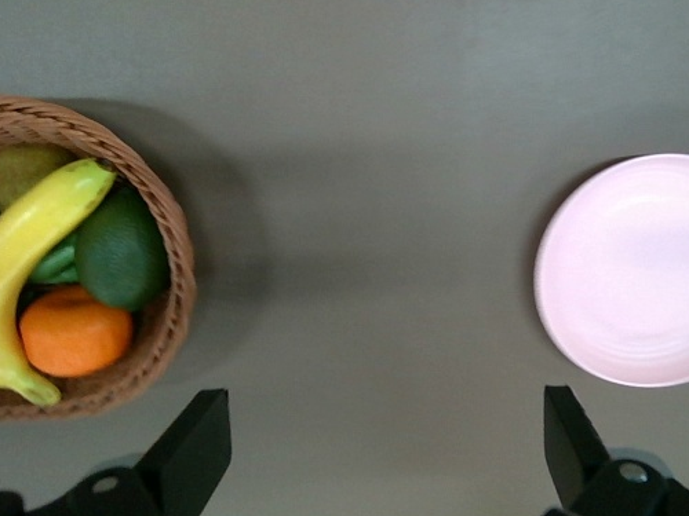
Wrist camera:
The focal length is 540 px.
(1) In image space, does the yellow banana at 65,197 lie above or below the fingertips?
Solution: Above
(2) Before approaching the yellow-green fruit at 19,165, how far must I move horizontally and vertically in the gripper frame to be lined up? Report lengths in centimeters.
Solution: 27.5 centimeters left, then 6.1 centimeters up
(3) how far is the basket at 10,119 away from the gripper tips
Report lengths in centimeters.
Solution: Approximately 35.7 centimeters
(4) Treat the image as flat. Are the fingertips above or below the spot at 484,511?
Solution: Above
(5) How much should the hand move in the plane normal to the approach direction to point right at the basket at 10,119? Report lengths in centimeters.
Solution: 27.0 centimeters left, then 9.4 centimeters up
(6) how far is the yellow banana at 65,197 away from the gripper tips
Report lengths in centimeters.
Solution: Approximately 30.4 centimeters
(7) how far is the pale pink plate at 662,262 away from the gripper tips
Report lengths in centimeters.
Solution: Approximately 34.9 centimeters
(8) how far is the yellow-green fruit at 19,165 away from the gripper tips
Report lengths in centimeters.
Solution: Approximately 36.1 centimeters
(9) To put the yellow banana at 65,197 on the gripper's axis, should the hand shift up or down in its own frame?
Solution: Up
